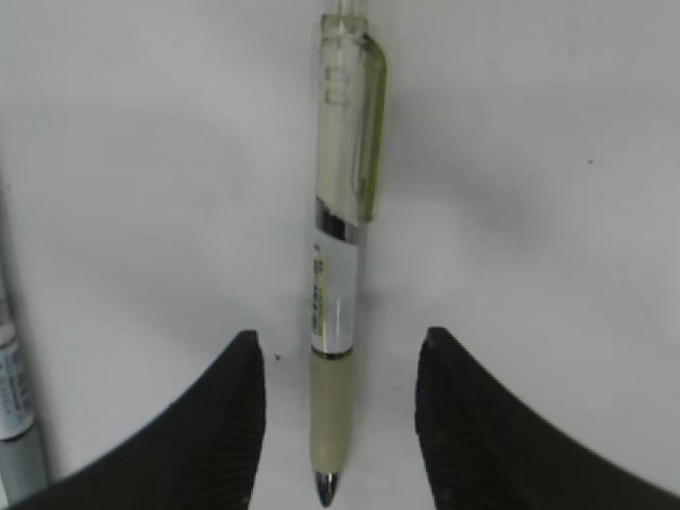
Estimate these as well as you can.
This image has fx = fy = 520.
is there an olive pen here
yes
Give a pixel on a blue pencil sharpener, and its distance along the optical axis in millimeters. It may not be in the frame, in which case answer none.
none
